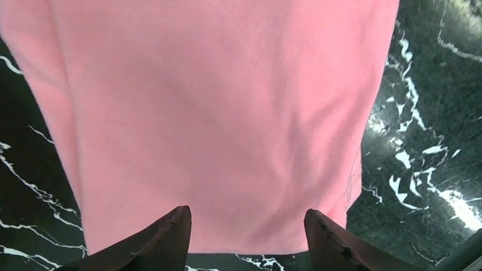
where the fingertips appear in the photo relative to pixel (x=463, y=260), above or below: Above
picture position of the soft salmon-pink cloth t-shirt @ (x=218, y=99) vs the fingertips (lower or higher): Higher
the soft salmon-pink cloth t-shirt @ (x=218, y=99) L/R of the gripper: Left
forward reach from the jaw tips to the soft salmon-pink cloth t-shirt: 8.0 cm
